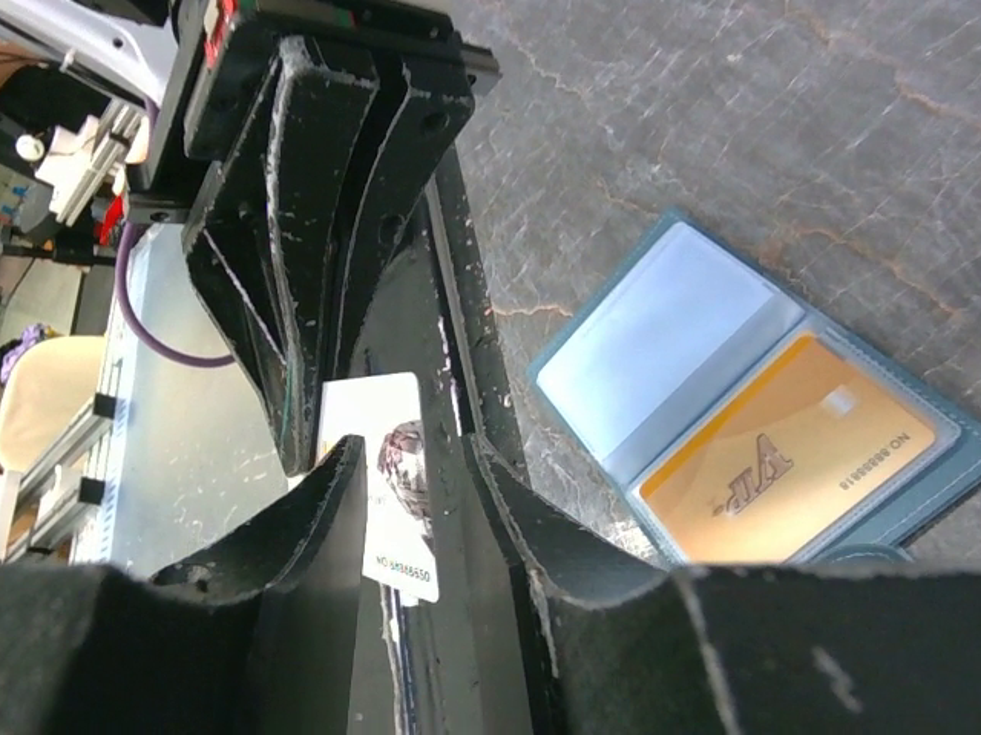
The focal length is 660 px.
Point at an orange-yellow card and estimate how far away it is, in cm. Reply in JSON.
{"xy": [816, 435], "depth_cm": 22.2}
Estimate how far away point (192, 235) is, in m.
0.205
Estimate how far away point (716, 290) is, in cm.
26.1
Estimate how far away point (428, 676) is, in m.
0.321
